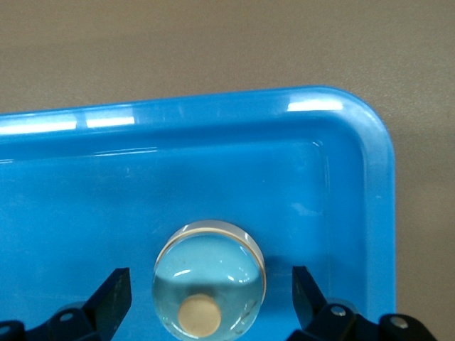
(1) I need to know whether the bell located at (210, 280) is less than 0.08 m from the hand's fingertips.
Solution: Yes.
